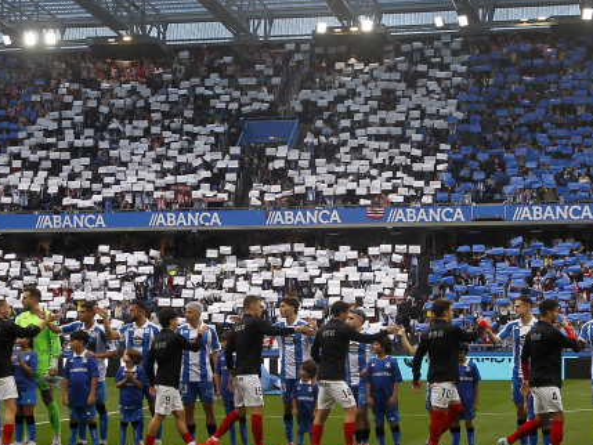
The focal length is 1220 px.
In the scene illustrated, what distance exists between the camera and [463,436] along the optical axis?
19.9m

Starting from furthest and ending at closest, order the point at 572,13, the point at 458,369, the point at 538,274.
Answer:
the point at 572,13 → the point at 538,274 → the point at 458,369

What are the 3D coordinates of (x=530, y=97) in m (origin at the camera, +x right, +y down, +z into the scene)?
(8.65, -4.63, 45.10)

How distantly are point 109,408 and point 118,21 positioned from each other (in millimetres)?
23938

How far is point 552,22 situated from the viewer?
45.1 metres

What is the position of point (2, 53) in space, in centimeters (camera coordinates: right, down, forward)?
(-1244, -715, 5139)

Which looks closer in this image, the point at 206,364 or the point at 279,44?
the point at 206,364

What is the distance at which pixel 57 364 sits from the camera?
70.3 feet

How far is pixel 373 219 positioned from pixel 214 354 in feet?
82.1

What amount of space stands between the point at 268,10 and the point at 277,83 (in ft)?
9.62

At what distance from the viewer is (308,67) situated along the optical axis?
48609 millimetres

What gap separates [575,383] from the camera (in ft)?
108

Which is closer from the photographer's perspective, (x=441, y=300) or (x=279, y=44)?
(x=441, y=300)

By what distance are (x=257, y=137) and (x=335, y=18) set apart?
5932 millimetres

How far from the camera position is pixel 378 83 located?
47.0 metres

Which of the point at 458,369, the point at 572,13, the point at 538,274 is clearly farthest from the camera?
the point at 572,13

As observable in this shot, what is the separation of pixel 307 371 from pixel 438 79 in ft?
102

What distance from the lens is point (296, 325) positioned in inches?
660

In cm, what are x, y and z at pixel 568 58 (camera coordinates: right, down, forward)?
(1028, -619, 4596)

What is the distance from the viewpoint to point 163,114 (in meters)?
47.8

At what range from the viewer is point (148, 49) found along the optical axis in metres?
48.5

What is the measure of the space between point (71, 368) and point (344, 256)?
25731 millimetres

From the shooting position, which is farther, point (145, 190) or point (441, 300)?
point (145, 190)
